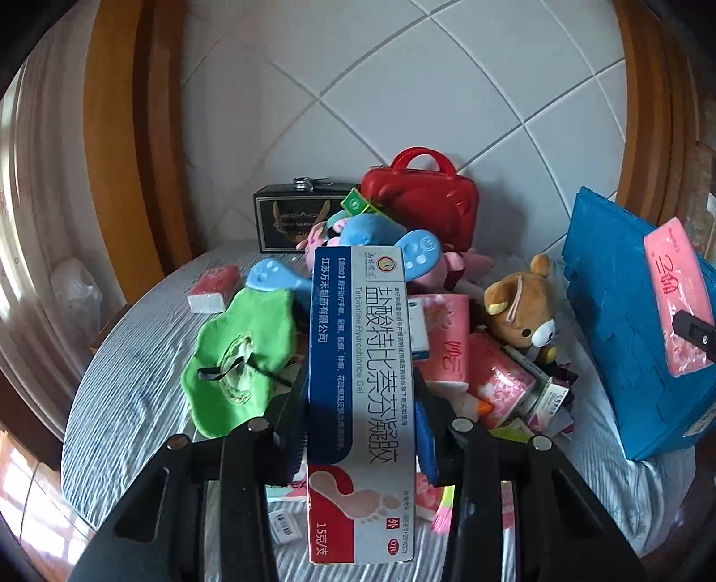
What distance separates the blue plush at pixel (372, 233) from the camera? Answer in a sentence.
The estimated depth of the blue plush at pixel (372, 233) from the camera is 34.7 cm.
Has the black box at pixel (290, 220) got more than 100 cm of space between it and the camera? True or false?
False
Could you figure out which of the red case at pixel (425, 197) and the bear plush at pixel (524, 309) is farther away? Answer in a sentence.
Of the red case at pixel (425, 197) and the bear plush at pixel (524, 309), the one with the larger depth is the red case.
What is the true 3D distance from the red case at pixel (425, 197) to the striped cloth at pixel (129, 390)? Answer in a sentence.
The distance of the red case at pixel (425, 197) from the striped cloth at pixel (129, 390) is about 72.5 cm.
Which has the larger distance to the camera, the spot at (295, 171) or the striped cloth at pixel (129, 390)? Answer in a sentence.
Of the pair the spot at (295, 171) and the striped cloth at pixel (129, 390), the one farther out is the spot at (295, 171).
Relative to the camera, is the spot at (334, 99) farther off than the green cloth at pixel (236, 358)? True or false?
True
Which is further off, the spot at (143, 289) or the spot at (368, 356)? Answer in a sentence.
Given the spot at (143, 289) and the spot at (368, 356), the farther one from the lens is the spot at (143, 289).
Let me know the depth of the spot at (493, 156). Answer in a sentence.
The depth of the spot at (493, 156) is 64.3 cm.
